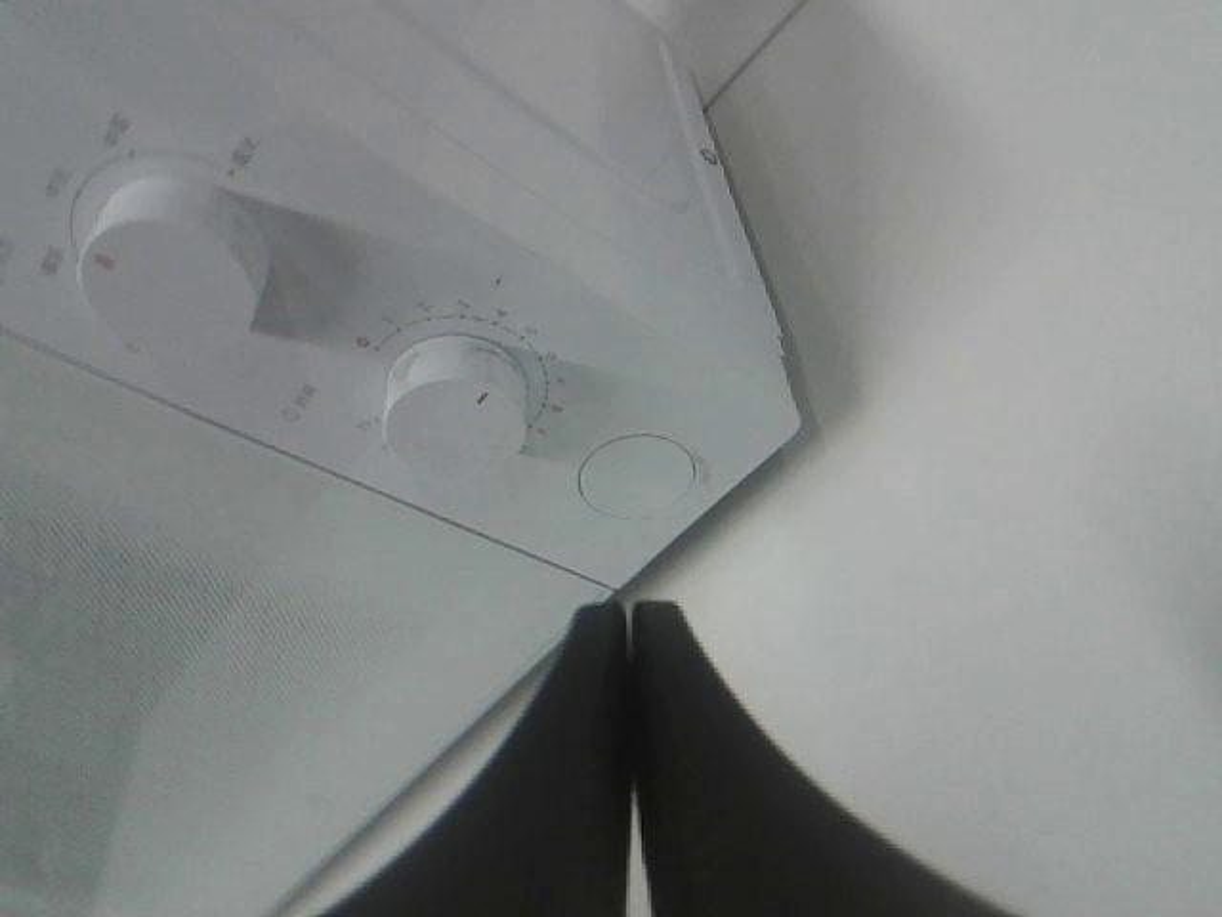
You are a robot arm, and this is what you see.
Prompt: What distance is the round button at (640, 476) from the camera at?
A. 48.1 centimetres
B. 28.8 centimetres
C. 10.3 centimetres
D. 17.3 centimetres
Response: B.

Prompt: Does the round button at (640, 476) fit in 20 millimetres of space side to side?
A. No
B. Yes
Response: A.

